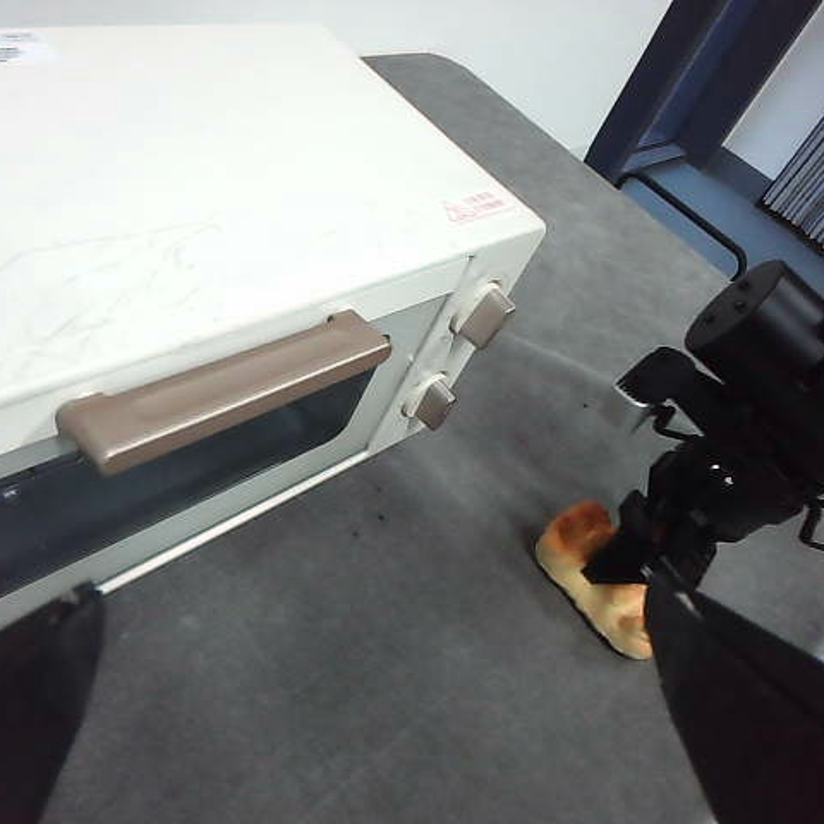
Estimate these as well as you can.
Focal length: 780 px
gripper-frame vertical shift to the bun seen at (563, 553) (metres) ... down 0.199
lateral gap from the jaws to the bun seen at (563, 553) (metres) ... right 0.123
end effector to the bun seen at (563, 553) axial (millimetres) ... 349
